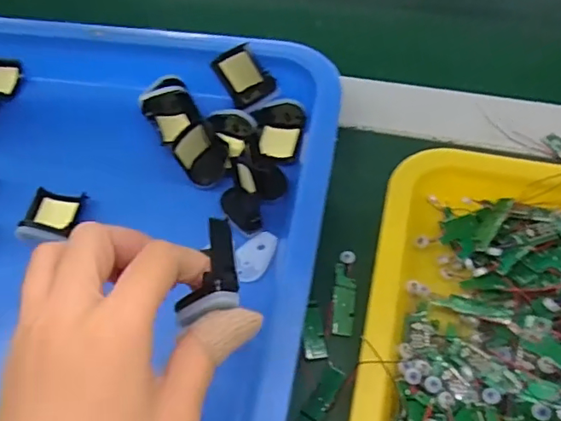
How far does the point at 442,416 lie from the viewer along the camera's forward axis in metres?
0.264

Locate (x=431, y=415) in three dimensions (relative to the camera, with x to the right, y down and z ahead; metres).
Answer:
(0.074, 0.101, 0.265)

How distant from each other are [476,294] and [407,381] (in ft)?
0.231

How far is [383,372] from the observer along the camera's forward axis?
26.9 cm

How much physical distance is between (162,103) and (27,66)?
5.27 inches

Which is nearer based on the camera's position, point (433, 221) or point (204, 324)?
point (204, 324)

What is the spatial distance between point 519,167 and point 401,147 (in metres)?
0.084

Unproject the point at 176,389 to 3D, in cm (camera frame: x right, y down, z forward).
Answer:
(-3.6, 6.2, 18.7)

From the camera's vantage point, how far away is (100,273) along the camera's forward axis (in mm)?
197

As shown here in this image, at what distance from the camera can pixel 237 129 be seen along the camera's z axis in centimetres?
37.8

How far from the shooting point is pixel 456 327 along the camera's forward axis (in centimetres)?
30.4

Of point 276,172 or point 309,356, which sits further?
point 276,172

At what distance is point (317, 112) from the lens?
13.74 inches

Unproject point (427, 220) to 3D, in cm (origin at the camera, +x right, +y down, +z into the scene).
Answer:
(9.4, 0.6, 34.3)

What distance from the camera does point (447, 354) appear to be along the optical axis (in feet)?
0.948

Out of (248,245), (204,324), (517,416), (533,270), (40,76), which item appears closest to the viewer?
(204,324)

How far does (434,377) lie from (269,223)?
0.435 feet

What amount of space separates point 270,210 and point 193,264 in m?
0.137

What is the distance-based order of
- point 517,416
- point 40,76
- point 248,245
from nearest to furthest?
1. point 517,416
2. point 248,245
3. point 40,76

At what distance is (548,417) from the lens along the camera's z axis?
0.252m

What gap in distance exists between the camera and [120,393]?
169mm

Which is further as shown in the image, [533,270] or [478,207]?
[478,207]

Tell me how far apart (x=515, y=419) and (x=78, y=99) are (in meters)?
0.387
